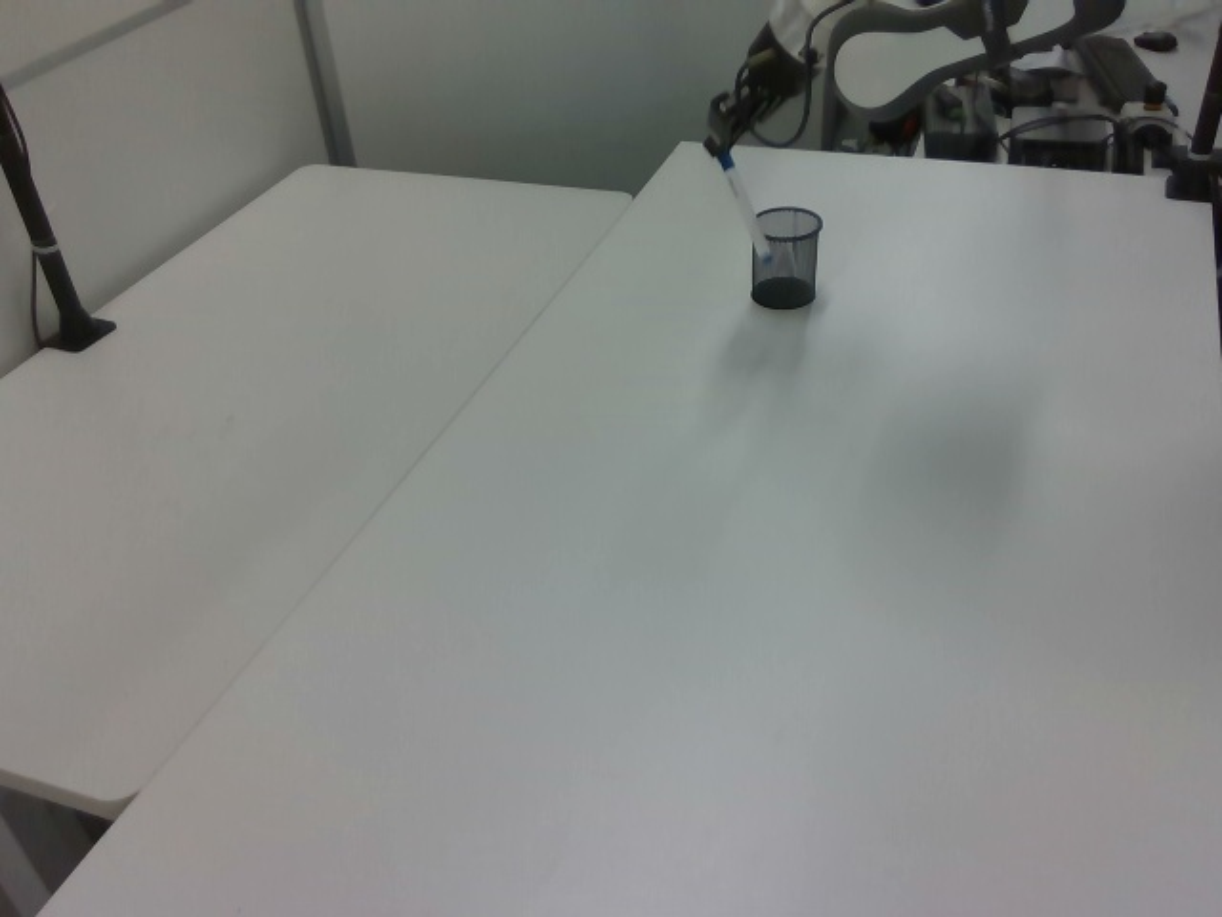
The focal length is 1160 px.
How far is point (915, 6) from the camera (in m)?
1.026
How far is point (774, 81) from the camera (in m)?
1.197
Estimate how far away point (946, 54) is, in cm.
98.8
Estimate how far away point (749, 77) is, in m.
1.212
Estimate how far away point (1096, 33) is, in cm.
94.0
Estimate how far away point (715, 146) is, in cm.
130.8
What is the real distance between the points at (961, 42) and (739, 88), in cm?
29.8
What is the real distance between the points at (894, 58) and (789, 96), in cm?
21.8
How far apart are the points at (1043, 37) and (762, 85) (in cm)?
32.8
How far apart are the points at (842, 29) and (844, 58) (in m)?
0.029
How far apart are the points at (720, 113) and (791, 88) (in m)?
0.077
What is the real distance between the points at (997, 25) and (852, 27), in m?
0.128
